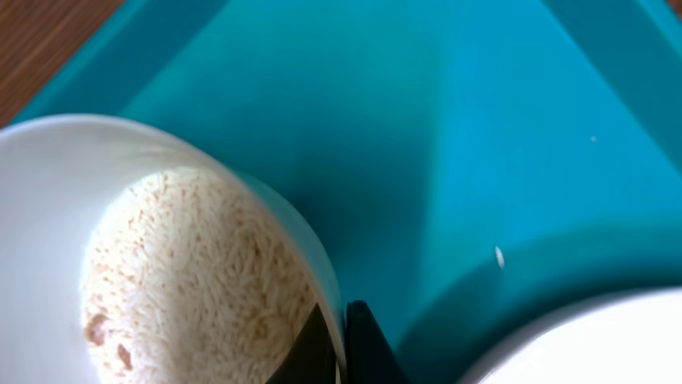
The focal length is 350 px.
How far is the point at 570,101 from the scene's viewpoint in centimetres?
11.3

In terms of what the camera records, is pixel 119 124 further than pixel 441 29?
No

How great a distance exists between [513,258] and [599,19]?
80 mm

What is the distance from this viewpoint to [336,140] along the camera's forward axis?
4.71 inches

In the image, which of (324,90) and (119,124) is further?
(324,90)

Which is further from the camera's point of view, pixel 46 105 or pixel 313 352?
pixel 46 105

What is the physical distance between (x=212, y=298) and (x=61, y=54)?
107 millimetres

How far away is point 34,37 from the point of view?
0.127 metres

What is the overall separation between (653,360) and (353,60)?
138 mm

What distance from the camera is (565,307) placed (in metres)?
0.120

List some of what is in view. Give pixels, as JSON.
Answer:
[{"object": "white bowl", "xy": [44, 192]}]

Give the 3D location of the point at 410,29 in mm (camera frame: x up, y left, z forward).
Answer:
(54, -22, 114)

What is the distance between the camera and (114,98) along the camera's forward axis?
12.1cm

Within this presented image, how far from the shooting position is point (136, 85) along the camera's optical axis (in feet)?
0.397

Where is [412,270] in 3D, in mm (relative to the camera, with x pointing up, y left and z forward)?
(-27, -25, 123)

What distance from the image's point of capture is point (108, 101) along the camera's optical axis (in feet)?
0.395

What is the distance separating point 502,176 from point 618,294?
0.057 metres

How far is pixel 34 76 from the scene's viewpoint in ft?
0.421
